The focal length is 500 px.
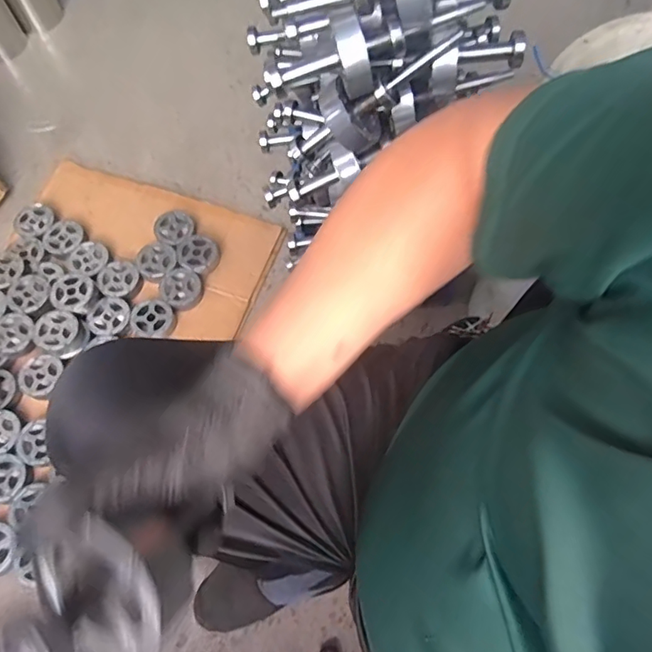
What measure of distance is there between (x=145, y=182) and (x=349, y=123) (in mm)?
734

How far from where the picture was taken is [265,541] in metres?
0.44

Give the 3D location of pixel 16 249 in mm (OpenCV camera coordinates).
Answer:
(-613, -151, 1015)

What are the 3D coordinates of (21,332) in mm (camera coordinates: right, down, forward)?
(-553, 12, 925)

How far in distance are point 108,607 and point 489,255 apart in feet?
0.89

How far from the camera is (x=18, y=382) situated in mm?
905

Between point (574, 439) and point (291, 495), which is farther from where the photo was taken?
point (291, 495)

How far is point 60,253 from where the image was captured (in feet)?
3.33

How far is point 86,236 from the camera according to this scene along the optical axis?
1.04 meters

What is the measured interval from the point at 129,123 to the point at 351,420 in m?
1.06

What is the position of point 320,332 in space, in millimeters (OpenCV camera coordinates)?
(-3, 4, 310)

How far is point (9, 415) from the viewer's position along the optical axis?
0.88 meters

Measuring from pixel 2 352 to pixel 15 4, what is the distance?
3.086 ft

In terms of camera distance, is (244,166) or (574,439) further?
(244,166)

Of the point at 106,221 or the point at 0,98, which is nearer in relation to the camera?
the point at 106,221

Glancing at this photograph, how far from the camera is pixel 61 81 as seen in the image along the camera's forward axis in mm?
1312

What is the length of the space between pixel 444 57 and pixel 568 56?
188 mm

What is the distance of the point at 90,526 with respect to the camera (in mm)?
230

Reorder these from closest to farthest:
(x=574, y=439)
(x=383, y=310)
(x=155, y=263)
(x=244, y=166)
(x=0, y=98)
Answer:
1. (x=574, y=439)
2. (x=383, y=310)
3. (x=155, y=263)
4. (x=244, y=166)
5. (x=0, y=98)

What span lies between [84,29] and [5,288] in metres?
0.82

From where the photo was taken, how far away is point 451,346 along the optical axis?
0.51 m

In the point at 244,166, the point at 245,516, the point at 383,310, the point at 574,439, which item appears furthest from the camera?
the point at 244,166

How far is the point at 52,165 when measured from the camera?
1161 mm
